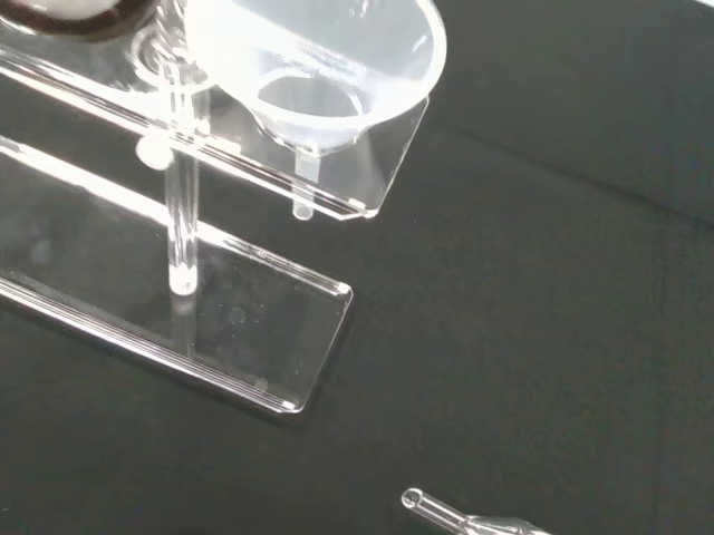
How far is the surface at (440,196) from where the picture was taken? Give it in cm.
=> approx. 52.1 cm
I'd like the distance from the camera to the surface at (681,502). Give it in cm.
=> approx. 43.0 cm
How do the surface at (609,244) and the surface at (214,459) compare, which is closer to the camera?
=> the surface at (214,459)
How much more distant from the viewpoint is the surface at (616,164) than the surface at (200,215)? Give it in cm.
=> approx. 11.9 cm
